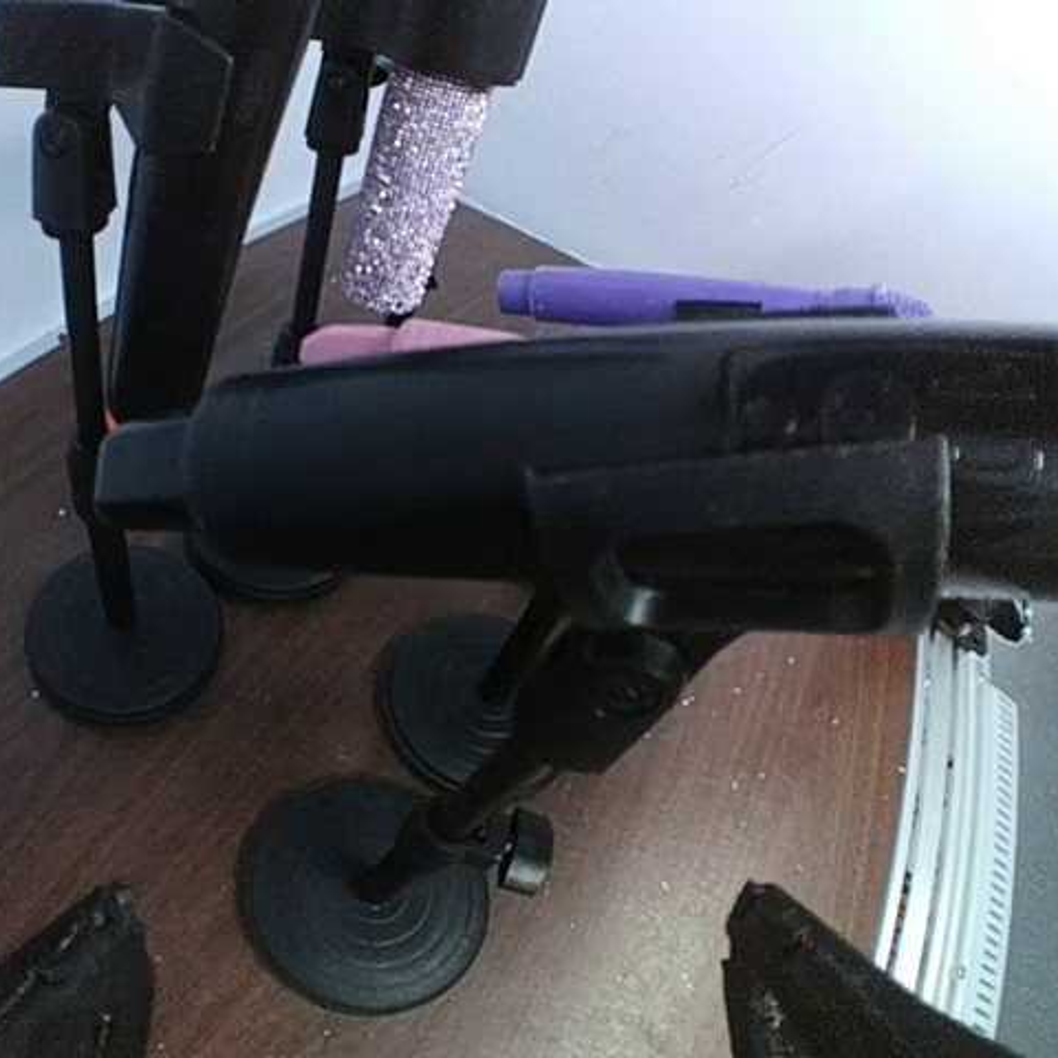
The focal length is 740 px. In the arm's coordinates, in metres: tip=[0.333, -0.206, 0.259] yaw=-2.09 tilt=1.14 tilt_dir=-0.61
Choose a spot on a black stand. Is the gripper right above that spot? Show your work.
Black stand: at (126, 627)
Where the gripper would land: (320, 1031)
Error right in the image ≈ -0.119 m
Error up in the image ≈ 0.183 m
Image right, in the arm's axes = (cos(yaw), sin(yaw)) = (cos(-2.09), sin(-2.09)) = (-0.496, -0.868)
Image up, in the arm's axes = (-sin(yaw), cos(yaw)) = (0.868, -0.496)
Move = error right · image right + error up · image up = -0.119 · (-0.496, -0.868) + 0.183 · (0.868, -0.496) = (0.218, 0.013) m
Target = tip + move = (0.333, -0.206) + (0.218, 0.013) = (0.551, -0.193) m
Length of the move = √(0.218² + 0.013²) = 0.218 m
Lined up (within 0.02 m)? 0.218 ≥ 0.02, so no
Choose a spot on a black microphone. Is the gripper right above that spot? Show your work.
Black microphone: at (195, 188)
Where the gripper would land: (320, 1031)
Error right in the image ≈ -0.068 m
Error up in the image ≈ 0.153 m
Image right, in the arm's axes = (cos(yaw), sin(yaw)) = (cos(-2.09), sin(-2.09)) = (-0.496, -0.868)
Image up, in the arm's axes = (-sin(yaw), cos(yaw)) = (0.868, -0.496)
Move = error right · image right + error up · image up = -0.068 · (-0.496, -0.868) + 0.153 · (0.868, -0.496) = (0.167, -0.017) m
Target = tip + move = (0.333, -0.206) + (0.167, -0.017) = (0.500, -0.223) m
Length of the move = √(0.167² + (-0.017)²) = 0.168 m
Lined up (within 0.02 m)? 0.168 ≥ 0.02, so no
